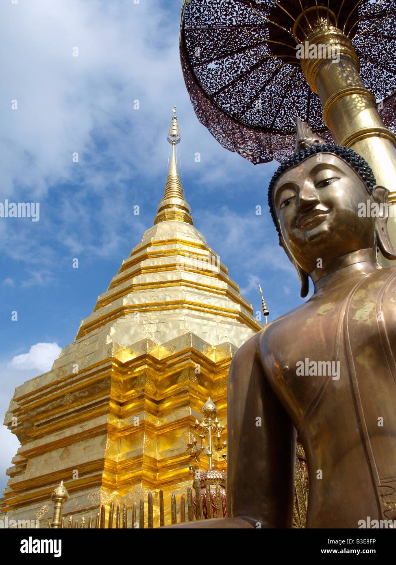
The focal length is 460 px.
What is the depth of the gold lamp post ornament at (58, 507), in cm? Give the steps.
Edge pixels: (62, 480), (55, 528)
Actual size ≈ 39.1 cm
Size in pixels = sqrt((62 - 55)^2 + (528 - 480)^2) = 49 px
Distance = focal length * actual size / size in pixels = 460 * 39.1 / 49 = 367.1 cm
